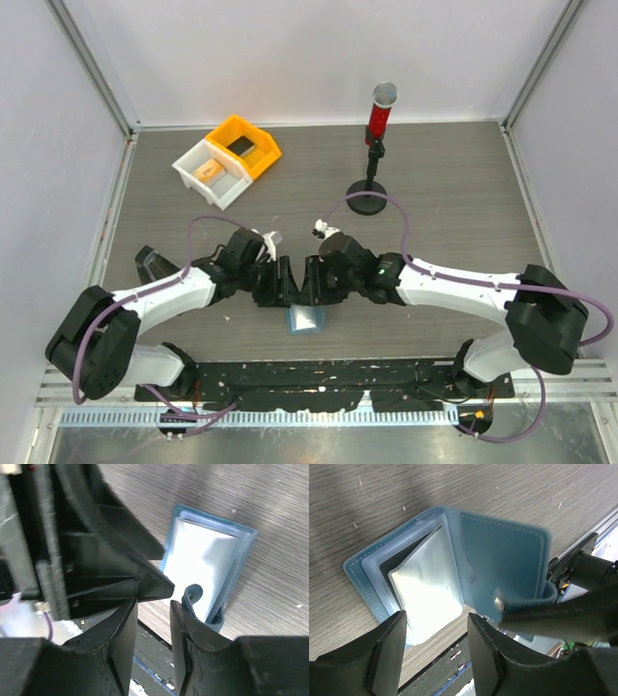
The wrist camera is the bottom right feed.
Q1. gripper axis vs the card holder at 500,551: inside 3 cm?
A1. no

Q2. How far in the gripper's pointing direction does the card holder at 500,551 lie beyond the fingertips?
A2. Around 0.027 m forward.

